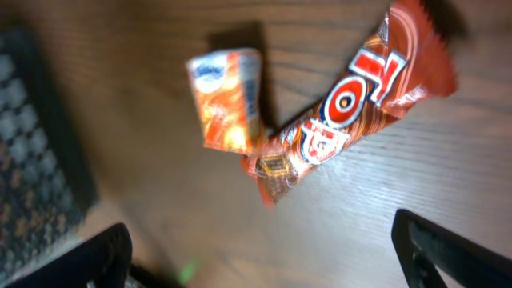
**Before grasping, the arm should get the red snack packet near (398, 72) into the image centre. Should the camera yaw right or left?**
Right.

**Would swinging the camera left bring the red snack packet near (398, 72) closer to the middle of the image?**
No.

